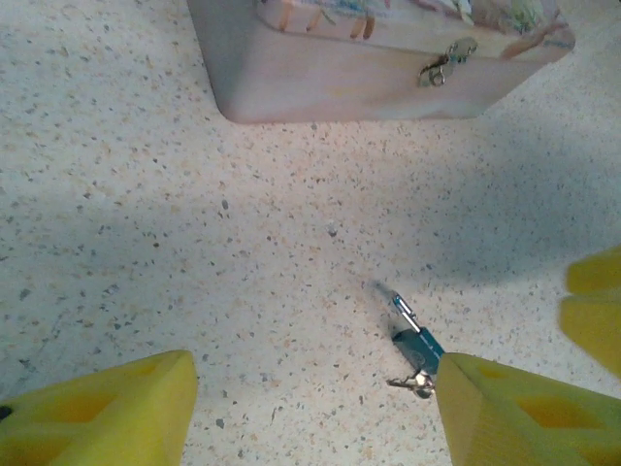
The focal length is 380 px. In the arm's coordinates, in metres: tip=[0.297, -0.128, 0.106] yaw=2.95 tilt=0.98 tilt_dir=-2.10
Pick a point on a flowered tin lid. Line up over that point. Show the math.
Flowered tin lid: pixel (511, 29)
Spot straight below the gripper: (224, 384)
Error right in the image ≈ 0.131 m
Error up in the image ≈ 0.198 m
Image right, in the arm's axes = (cos(yaw), sin(yaw)) = (cos(2.95), sin(2.95)) = (-0.982, 0.190)
Image up, in the arm's axes = (-sin(yaw), cos(yaw)) = (-0.190, -0.982)
Move = error right × image right + error up × image up = 0.131 × (-0.982, 0.190) + 0.198 × (-0.190, -0.982) = (-0.166, -0.170) m
Target = tip + move = (0.297, -0.128) + (-0.166, -0.170) = (0.131, -0.298) m
Length of the move = √((-0.166)² + (-0.170)²) = 0.238 m
Lined up before the move (within 0.02 m)? 0.238 ≥ 0.02, so no
